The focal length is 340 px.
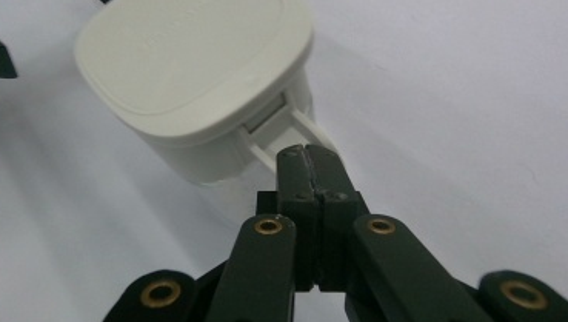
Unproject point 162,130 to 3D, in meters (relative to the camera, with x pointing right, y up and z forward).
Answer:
(-0.039, 0.010, 0.107)

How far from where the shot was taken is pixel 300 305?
173 millimetres

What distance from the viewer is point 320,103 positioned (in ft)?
0.762

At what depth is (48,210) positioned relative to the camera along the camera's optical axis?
235 mm

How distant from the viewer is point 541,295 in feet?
0.186

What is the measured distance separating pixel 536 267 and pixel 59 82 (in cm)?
37.4

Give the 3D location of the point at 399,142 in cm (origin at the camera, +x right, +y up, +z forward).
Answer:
(7.1, 1.1, 20.7)

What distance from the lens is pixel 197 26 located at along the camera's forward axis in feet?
0.414

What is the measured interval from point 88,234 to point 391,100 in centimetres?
21.9

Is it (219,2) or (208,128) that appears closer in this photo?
(208,128)

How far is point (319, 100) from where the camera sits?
234 mm

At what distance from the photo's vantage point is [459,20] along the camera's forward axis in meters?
0.244

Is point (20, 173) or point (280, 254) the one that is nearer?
point (280, 254)

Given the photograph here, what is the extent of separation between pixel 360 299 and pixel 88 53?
12.8 cm

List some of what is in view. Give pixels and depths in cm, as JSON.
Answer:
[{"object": "thin white handle", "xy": [302, 130], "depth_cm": 12.8}, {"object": "lid", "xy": [191, 57], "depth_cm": 11.9}]

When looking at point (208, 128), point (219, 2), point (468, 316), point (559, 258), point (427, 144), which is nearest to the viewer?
point (468, 316)

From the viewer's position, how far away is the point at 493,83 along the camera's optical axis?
0.213m

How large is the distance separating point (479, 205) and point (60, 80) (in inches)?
13.59
